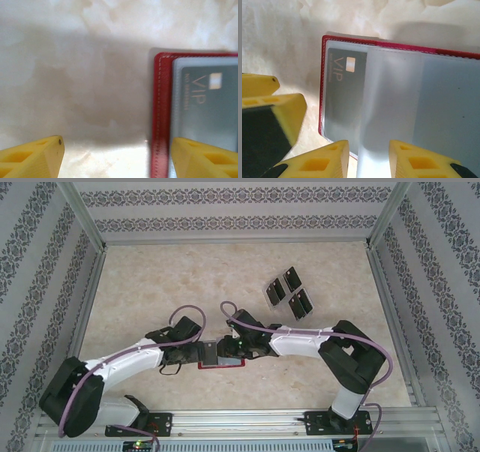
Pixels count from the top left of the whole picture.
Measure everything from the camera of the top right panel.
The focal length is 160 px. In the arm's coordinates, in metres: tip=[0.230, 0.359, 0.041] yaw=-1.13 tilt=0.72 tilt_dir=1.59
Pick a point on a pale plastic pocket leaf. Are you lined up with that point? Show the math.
Pale plastic pocket leaf: at (373, 122)
Going straight down, the gripper lands at: (388, 133)
Gap right in the picture: about -0.012 m
Gap up in the picture: about 0.006 m
Picture right, in the arm's axes = (cos(yaw), sin(yaw)) = (cos(-1.13), sin(-1.13)) = (0.427, -0.904)
Picture up, in the arm's axes = (-sin(yaw), cos(yaw)) = (0.904, 0.427)
Move = gap right * picture right + gap up * picture up = -0.012 * (0.427, -0.904) + 0.006 * (0.904, 0.427) = (0.000, 0.013) m
Target = tip + move = (0.230, 0.359) + (0.000, 0.013) = (0.230, 0.372) m
Distance to move = sqrt(0.000^2 + 0.013^2) = 0.013 m
Lined up (within 0.02 m)? 0.013 < 0.02, so yes
